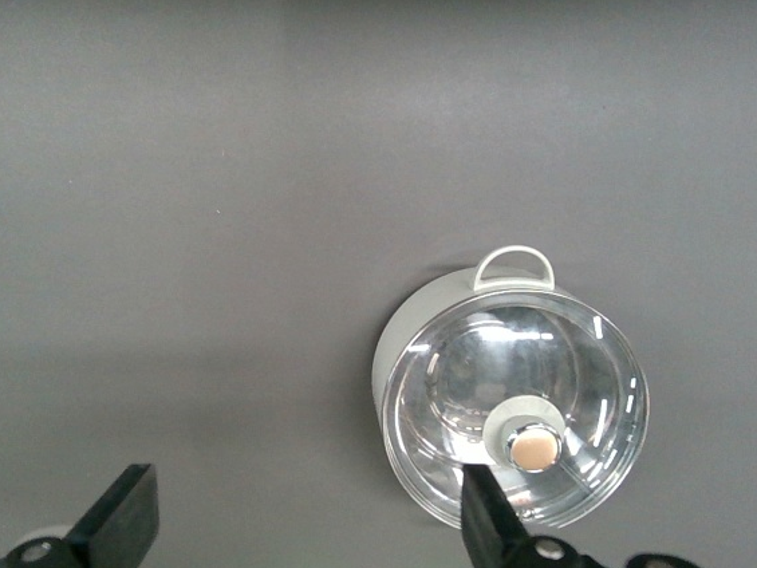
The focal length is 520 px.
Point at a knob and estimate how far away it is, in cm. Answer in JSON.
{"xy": [529, 445], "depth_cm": 41.4}
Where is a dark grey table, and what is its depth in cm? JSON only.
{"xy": [169, 177], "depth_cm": 56.1}
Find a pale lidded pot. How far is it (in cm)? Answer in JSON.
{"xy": [509, 405], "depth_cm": 43.5}
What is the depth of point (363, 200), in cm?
56.3
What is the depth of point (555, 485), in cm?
49.8
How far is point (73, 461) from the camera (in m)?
0.632
